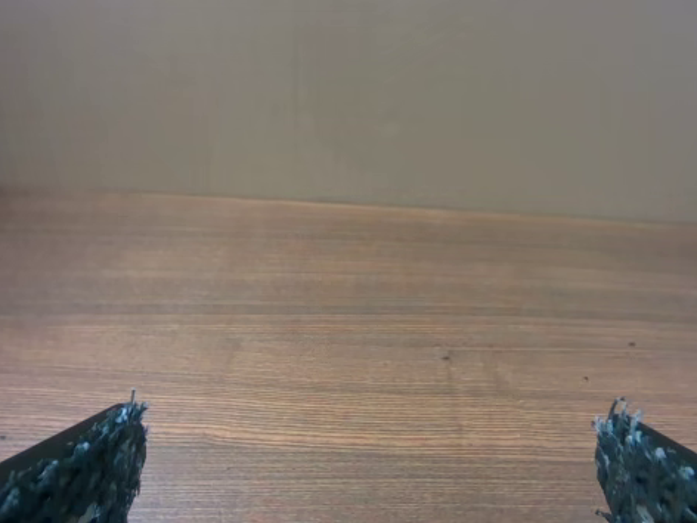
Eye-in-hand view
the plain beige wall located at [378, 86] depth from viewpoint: 56 cm
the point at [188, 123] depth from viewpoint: 59 cm
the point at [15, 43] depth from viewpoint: 56 cm
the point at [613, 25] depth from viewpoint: 51 cm
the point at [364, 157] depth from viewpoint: 60 cm
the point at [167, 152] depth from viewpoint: 61 cm
